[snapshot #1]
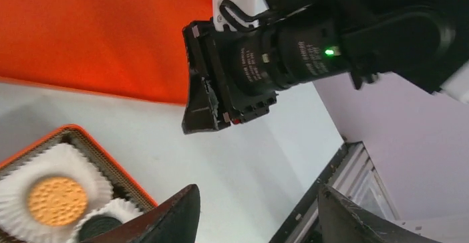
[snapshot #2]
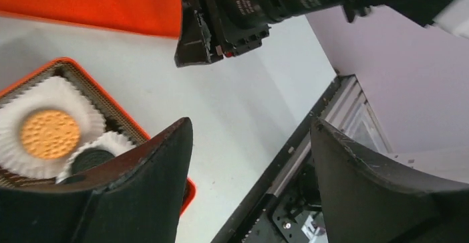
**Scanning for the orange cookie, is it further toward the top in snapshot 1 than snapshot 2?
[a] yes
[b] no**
b

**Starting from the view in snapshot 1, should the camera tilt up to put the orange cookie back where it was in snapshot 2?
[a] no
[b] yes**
a

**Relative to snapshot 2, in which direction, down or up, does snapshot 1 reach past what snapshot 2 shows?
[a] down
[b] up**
b

